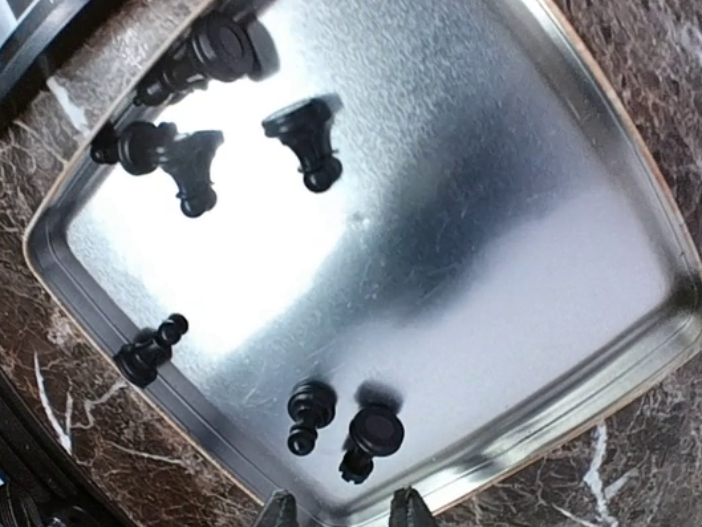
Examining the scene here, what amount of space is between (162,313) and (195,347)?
0.052 feet

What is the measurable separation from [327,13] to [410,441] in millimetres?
139

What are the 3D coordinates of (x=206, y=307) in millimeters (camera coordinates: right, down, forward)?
(-47, 14, 141)

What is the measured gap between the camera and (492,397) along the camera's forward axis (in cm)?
14.4

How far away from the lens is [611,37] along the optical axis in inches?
4.04

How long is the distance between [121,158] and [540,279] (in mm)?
124

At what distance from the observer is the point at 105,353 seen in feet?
0.438

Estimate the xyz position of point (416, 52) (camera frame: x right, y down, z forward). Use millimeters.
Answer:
(17, -55, 110)

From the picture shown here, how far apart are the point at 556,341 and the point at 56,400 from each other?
20.2 centimetres

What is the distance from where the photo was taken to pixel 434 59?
110 millimetres

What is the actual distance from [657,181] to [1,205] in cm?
21.5

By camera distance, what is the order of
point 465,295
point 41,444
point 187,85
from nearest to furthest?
point 187,85 → point 465,295 → point 41,444

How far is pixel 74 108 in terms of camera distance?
0.400 ft

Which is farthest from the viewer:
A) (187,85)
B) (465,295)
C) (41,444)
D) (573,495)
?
(41,444)

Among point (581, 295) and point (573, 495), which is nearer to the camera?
point (581, 295)

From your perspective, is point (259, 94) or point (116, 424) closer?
point (259, 94)

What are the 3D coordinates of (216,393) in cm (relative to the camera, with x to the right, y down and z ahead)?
(-4.8, 4.6, 15.2)

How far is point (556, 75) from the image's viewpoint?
0.107 m

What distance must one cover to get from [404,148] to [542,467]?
0.426ft

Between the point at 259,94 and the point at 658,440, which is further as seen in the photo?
the point at 658,440

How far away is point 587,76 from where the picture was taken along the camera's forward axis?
10.0cm

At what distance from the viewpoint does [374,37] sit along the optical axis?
109 mm

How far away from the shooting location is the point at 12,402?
0.171m
